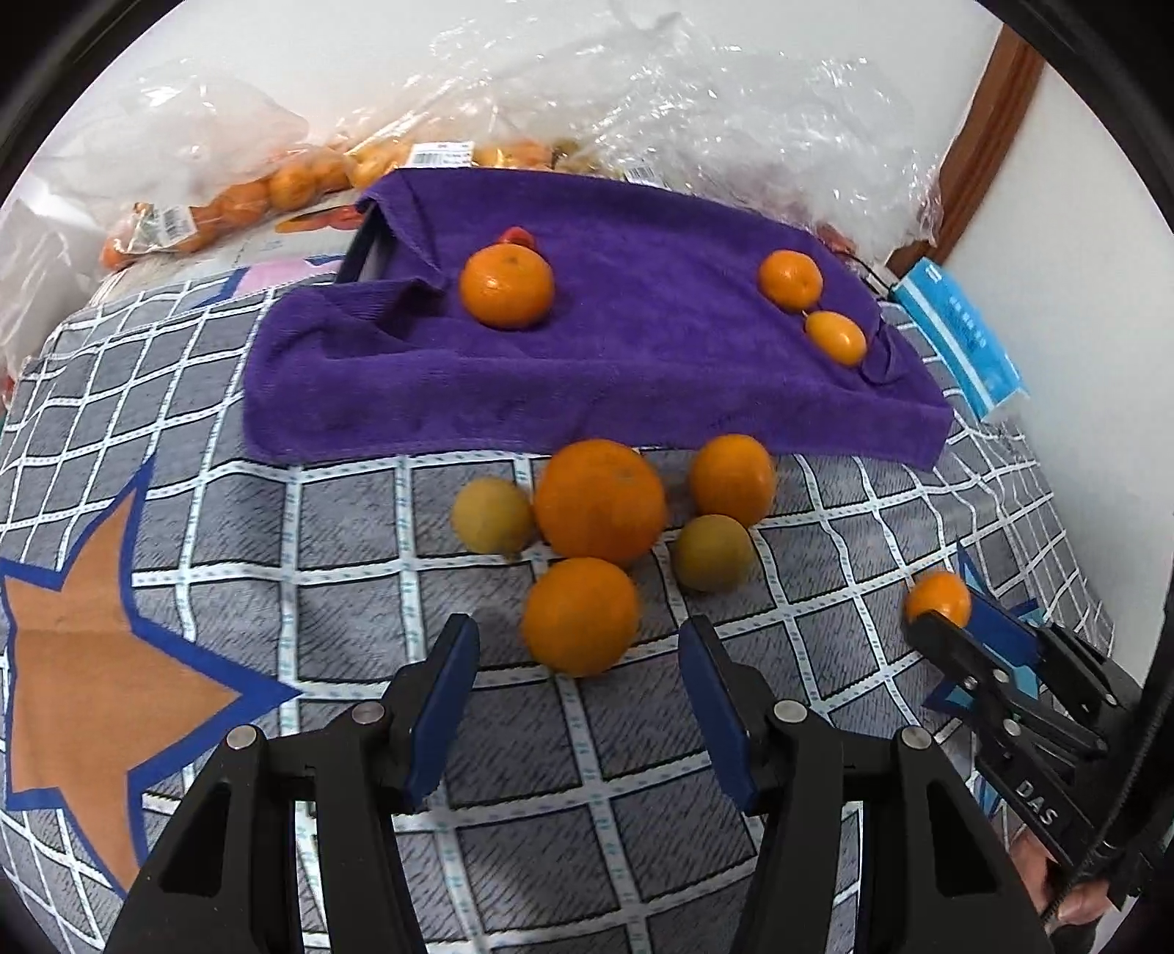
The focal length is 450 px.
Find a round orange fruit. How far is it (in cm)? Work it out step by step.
Pixel: (580, 621)
Endpoints: (563, 672), (601, 559)
Size in the image = sqrt((601 - 563)**2 + (672 - 559)**2) = 119 px
Physical size ~ 3.1 cm
Distance = focal length * physical size / size in the image = 450 * 3.1 / 119 = 11.7 cm
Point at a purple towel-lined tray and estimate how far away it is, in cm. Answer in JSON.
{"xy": [662, 346], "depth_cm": 20.5}
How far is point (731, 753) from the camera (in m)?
0.073
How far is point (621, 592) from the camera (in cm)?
11.7
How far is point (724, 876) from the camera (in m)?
0.092
